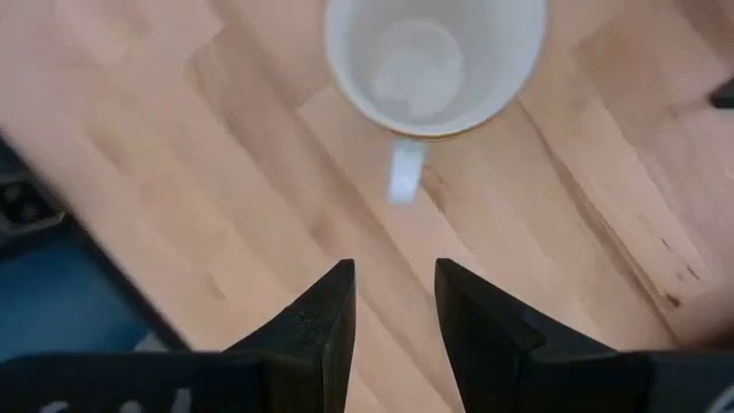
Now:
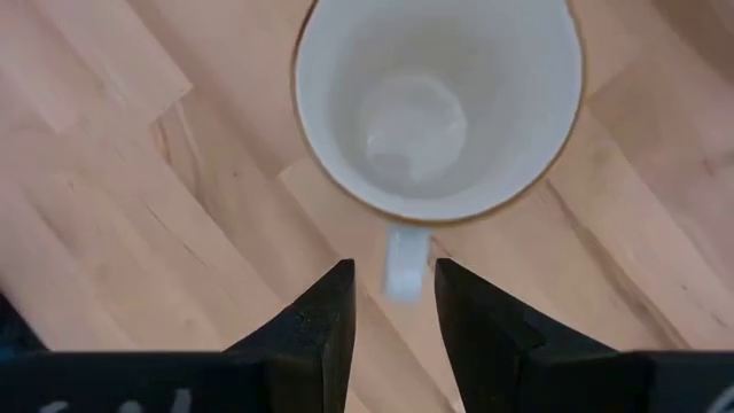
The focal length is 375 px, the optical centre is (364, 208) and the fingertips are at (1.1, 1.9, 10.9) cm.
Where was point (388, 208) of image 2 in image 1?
[392, 126]
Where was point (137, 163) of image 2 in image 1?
[175, 96]
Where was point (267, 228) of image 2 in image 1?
[288, 156]
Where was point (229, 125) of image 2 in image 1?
[255, 62]
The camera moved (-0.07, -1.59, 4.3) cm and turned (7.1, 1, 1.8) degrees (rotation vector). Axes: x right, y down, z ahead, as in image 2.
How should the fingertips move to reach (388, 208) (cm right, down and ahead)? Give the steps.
In image 1: (392, 126)
Lens distortion: small
With the camera's turn undone = (392, 126) rotated by (-7.1, -1, -1.8) degrees = (383, 173)
Parallax in y = 173 - 208 = -35 px
Pixels from centre = 173 - 208 = -35 px
Depth = (focal length · move down - pixels from centre · move ahead) / parallax = (375 · (-1.59) - (-35) · 4.3) / (-35) = (-596.25 - (-150.5)) / (-35) = -445.75 / (-35) = 12.7 cm
Right of the camera = (x - centre x) · depth / focal length = (388 - 364) · 12.7 / 375 = 0.8 cm
Down from the camera = (y - centre y) · depth / focal length = (208 - 208) · 12.7 / 375 = 0.0 cm
Offset = (right, down, depth) - fingertips = (0.8, 0.0, 12.7) - (1.1, 1.9, 10.9) = (-0.3, -1.9, 1.8) cm
Would closing now pinch that exact spot? no
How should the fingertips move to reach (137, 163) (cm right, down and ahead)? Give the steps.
In image 1: (175, 96)
Lens distortion: small
With the camera's turn undone = (175, 96) rotated by (-7.1, -1, -1.8) degrees = (169, 150)
Parallax in x = 169 - 137 = 32 px
Pixels from centre = 169 - 364 = -195 px
Depth = (focal length · move right - pixels from centre · move ahead) / parallax = (375 · (-0.07) - (-195) · 4.3) / 32 = (-26.25 - (-838.5)) / 32 = 812.25 / 32 = 25.4 cm
Right of the camera = (x - centre x) · depth / focal length = (137 - 364) · 25.4 / 375 = -15.4 cm
Down from the camera = (y - centre y) · depth / focal length = (163 - 208) · 25.4 / 375 = -3.0 cm
Offset = (right, down, depth) - fingertips = (-15.4, -3.0, 25.4) - (1.1, 1.9, 10.9) = (-16.5, -4.9, 14.5) cm
Would closing now pinch that exact spot? no
